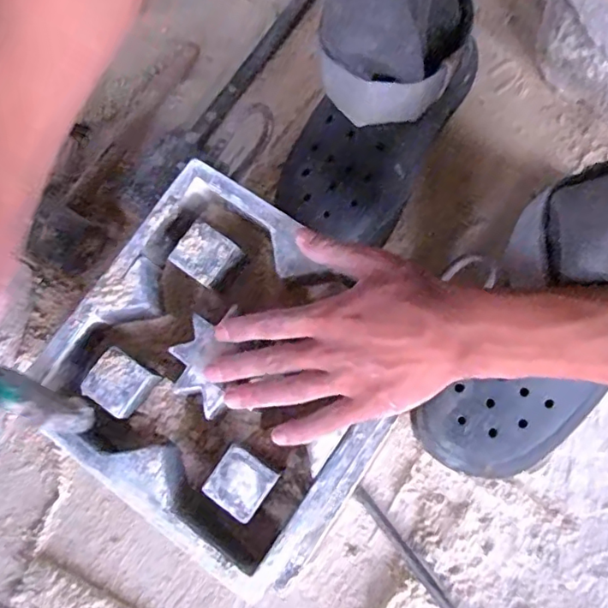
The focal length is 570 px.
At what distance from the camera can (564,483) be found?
0.488 m

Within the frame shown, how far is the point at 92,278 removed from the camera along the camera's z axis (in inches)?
22.46

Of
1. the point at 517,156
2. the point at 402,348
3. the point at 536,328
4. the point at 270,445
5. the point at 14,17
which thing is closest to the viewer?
the point at 14,17

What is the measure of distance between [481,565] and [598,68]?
444mm

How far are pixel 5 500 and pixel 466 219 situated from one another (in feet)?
1.649

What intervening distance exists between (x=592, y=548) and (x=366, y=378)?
270 millimetres

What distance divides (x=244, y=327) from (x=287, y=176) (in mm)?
179

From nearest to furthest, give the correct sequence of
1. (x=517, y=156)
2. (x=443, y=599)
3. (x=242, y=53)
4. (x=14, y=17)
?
1. (x=14, y=17)
2. (x=443, y=599)
3. (x=517, y=156)
4. (x=242, y=53)

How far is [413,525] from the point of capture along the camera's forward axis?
0.491 metres

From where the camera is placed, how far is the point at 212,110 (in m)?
0.598

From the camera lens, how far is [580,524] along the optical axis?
18.81 inches

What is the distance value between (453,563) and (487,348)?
241mm

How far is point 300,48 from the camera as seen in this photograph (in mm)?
612

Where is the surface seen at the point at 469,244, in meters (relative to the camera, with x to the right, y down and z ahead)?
(0.155, -0.056, 0.533)

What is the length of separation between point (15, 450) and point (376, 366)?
371mm

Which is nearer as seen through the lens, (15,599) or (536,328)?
(536,328)

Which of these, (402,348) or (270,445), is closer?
(402,348)

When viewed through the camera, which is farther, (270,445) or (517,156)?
(517,156)

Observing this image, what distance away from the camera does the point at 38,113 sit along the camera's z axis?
26.1 cm

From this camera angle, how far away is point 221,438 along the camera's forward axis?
445mm

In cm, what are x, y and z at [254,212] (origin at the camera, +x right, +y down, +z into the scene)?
(-3.7, -6.8, 42.3)

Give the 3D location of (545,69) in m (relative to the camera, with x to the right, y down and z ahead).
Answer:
(0.234, -0.227, 0.547)

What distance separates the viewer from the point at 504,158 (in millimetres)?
548
